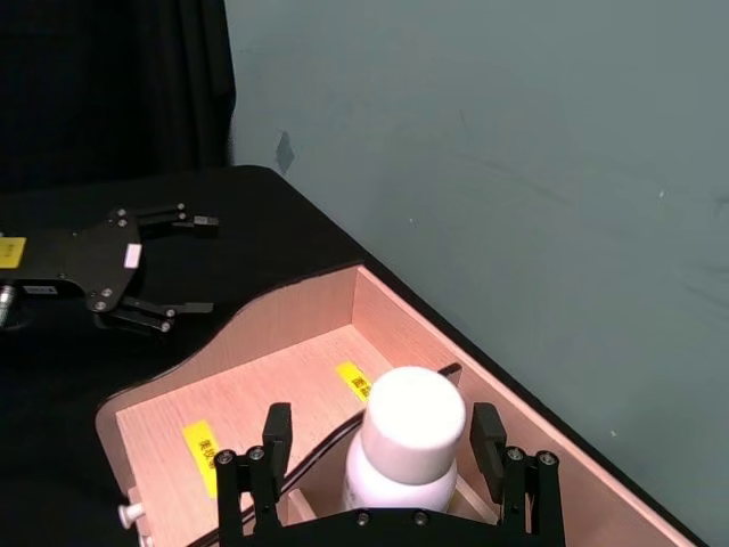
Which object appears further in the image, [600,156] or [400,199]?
[400,199]

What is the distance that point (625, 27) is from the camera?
11.50 inches

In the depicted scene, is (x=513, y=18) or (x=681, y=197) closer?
(x=681, y=197)

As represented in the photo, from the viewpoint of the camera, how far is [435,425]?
0.497 ft

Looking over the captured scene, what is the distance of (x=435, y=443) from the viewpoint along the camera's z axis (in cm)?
14.7

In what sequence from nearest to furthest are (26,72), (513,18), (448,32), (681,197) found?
(681,197) < (513,18) < (448,32) < (26,72)

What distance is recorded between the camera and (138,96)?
2.834 feet

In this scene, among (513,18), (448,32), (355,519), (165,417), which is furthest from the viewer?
(448,32)

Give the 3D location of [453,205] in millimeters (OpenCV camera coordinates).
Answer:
(96, -72, 470)

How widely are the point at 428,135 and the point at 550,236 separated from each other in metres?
0.17

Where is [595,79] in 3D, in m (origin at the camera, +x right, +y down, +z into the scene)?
(0.166, -0.139, 0.316)

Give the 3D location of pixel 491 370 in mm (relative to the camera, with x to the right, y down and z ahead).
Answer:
(133, 99, 460)

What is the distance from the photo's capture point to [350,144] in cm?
60.2

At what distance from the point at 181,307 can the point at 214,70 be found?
0.71 m

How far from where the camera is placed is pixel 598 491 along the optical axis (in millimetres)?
203

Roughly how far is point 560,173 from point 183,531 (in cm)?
35.1

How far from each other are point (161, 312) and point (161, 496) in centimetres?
11.4

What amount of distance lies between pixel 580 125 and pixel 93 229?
363 mm

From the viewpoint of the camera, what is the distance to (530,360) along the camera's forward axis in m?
0.43

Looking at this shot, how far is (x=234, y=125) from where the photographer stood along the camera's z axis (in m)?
0.95

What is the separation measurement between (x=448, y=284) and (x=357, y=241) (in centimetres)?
18.7

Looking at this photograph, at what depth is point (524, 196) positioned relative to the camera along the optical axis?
1.289 feet

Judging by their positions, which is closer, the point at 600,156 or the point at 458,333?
the point at 600,156
